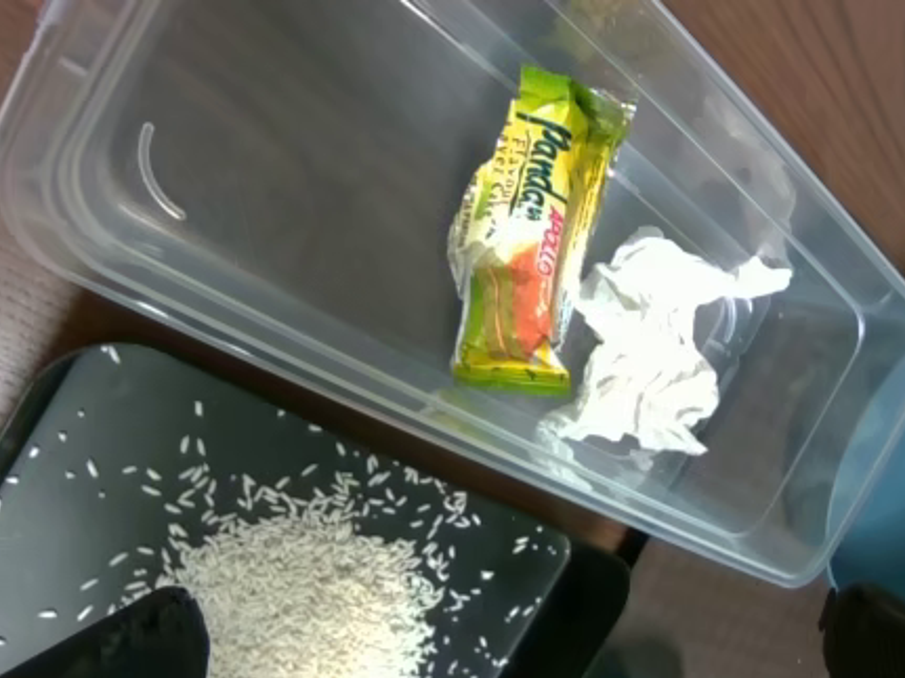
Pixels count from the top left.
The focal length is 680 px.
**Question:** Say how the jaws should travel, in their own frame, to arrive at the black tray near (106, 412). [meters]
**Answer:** It's 0.141 m to the left, 0.042 m down and 0.137 m forward in the gripper's frame.

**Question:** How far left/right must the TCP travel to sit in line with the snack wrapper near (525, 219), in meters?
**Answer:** It's 0.006 m to the right.

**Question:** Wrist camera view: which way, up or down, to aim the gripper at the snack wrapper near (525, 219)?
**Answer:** Move up in the image.

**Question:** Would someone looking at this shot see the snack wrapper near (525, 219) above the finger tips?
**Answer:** Yes.

